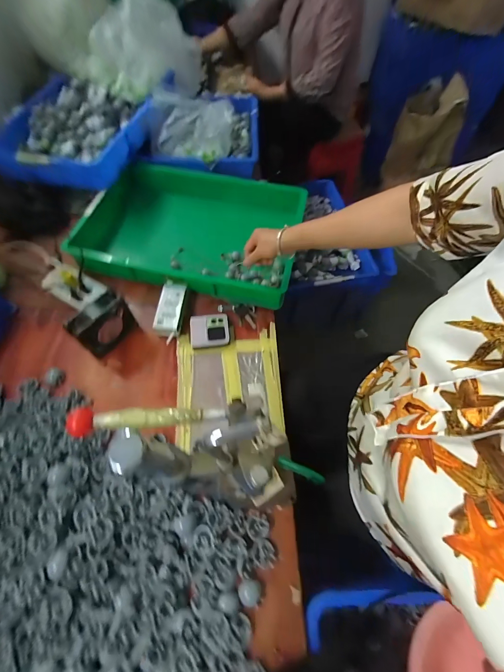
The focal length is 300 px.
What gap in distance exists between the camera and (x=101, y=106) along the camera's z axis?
999mm

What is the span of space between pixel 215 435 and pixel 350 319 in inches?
70.10

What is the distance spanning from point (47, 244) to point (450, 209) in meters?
0.977

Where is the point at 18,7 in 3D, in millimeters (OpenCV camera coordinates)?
(-820, -1151, 1035)

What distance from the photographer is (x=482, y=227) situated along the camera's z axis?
0.987 feet

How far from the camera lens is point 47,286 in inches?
28.98

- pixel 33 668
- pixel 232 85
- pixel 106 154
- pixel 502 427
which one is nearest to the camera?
pixel 502 427

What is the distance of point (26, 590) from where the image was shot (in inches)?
16.63

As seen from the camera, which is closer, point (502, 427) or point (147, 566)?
point (502, 427)

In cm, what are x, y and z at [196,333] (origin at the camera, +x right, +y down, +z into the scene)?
(-12.6, -0.6, 67.2)

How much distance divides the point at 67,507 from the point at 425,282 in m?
1.981

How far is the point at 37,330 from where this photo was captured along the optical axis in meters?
0.733

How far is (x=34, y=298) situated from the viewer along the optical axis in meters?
0.794

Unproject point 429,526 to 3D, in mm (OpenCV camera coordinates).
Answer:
(126, 135, 210)

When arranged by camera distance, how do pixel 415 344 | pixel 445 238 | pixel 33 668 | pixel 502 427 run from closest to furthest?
pixel 502 427 → pixel 415 344 → pixel 445 238 → pixel 33 668

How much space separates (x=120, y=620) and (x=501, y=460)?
21.81 inches

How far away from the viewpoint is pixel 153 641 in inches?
16.88

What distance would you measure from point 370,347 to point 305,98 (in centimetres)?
137.0

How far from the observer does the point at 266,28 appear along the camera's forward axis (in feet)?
4.933

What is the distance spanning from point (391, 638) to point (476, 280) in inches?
28.18

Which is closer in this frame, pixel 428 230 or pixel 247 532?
pixel 428 230

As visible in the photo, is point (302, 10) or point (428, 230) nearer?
point (428, 230)

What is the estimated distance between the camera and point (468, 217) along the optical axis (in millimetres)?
307
